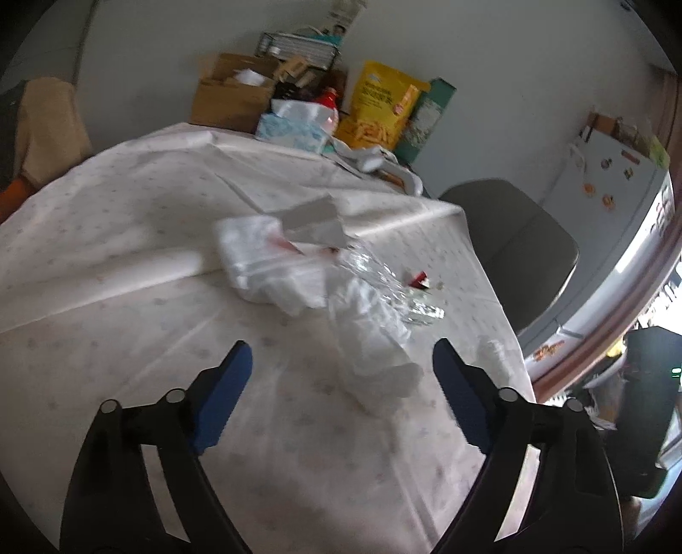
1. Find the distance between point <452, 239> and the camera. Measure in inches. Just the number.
18.3
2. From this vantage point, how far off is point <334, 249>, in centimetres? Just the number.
21.6
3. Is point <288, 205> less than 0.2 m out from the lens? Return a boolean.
false
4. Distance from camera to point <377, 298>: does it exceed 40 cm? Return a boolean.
false
